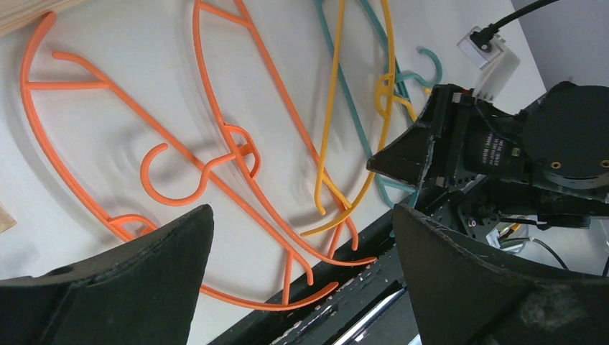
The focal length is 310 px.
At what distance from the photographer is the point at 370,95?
414 millimetres

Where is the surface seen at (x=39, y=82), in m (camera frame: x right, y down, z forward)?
(-0.229, -0.078, 0.262)

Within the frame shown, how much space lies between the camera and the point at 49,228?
26.2 centimetres

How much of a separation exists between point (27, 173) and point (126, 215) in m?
0.086

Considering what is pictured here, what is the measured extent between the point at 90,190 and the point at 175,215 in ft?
0.249

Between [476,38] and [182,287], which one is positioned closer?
[182,287]

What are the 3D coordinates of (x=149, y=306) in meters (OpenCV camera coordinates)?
(-0.045, 0.038, 0.088)

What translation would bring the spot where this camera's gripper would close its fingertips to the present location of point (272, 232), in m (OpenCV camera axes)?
(-0.035, 0.047, 0.189)

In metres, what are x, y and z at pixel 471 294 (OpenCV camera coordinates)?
(0.043, 0.031, 0.079)

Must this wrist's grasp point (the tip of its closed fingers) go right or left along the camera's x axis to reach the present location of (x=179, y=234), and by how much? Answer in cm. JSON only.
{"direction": "left", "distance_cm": 4.3}

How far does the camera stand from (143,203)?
11.53 inches

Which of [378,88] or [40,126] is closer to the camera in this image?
[40,126]

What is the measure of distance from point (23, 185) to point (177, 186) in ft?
0.396

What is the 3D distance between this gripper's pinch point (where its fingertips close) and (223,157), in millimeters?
187

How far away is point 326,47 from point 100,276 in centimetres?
38.0

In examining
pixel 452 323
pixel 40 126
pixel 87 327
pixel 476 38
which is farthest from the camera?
pixel 476 38

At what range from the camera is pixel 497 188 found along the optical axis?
460mm

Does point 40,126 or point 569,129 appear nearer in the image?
point 569,129

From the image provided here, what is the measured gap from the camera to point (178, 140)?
0.311 metres

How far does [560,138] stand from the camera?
0.195 m

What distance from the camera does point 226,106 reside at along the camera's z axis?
334 millimetres

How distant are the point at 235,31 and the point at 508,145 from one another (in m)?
0.299

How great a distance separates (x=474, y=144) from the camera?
278mm

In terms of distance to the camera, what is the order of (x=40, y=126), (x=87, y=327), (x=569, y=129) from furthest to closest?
(x=40, y=126), (x=569, y=129), (x=87, y=327)

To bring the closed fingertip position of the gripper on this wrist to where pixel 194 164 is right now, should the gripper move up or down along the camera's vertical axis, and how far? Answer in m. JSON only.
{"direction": "up", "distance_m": 0.027}

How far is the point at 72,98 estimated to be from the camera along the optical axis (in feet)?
0.912

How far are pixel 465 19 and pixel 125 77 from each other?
51.6cm
